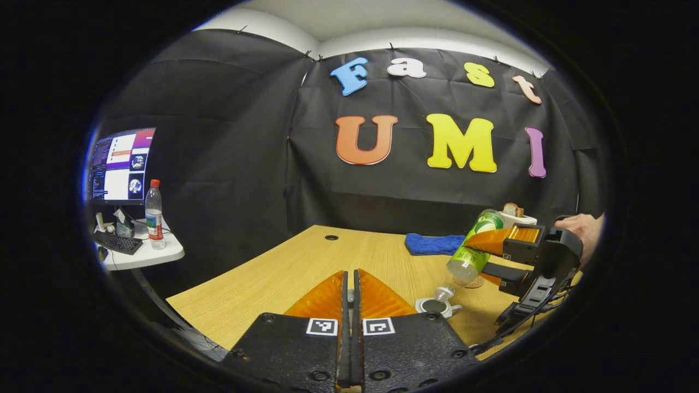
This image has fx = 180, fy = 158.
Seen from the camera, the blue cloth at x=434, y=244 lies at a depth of 562 mm.
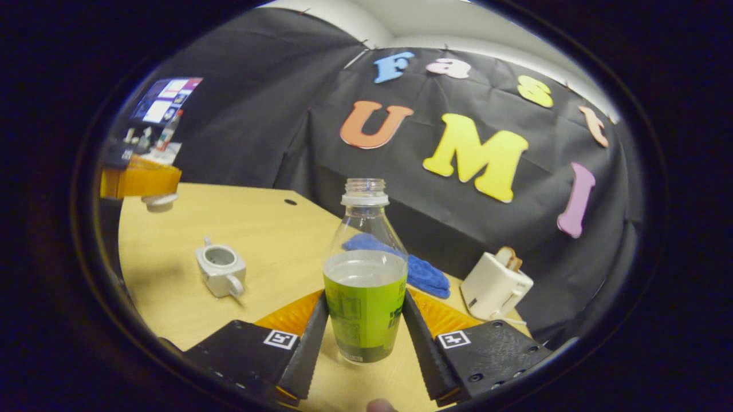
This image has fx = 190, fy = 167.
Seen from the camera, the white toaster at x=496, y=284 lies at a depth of 318 mm.
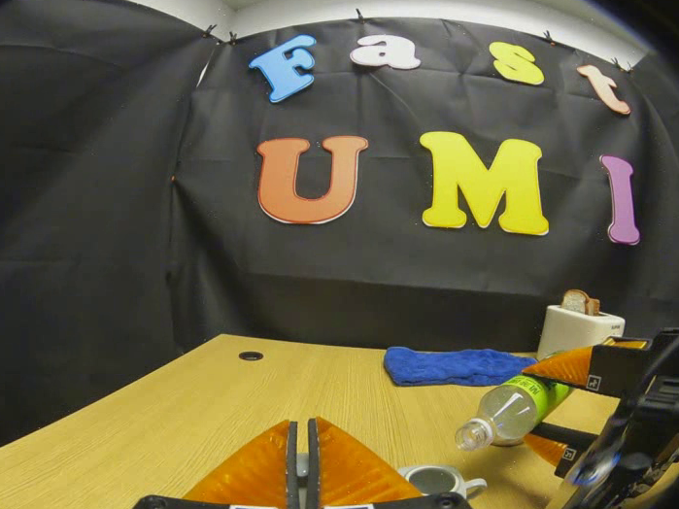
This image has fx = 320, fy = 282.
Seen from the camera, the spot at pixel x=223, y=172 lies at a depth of 893 mm.
